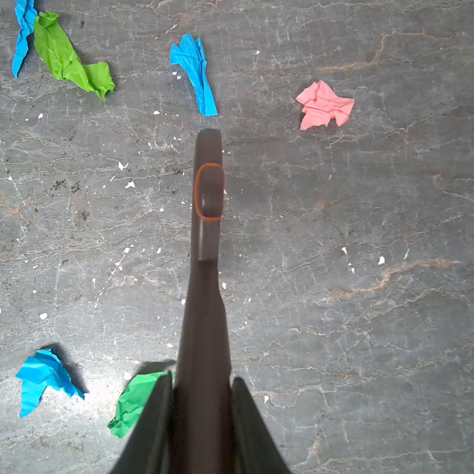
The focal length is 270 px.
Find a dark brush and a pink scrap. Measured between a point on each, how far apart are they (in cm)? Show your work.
Dark brush: at (205, 246), depth ≈ 14.9 cm
Pink scrap: at (324, 105), depth ≈ 32.5 cm
Difference in the image plane ≈ 21.6 cm
Depth difference = 32.5 − 14.9 = 17.6 cm
Straight-line distance = √(difference in the image plane² + depth difference²) = √(21.6² + 17.6²) = 27.9 cm
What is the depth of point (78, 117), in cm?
32.0
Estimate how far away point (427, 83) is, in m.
0.348
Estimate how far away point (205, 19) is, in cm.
34.2
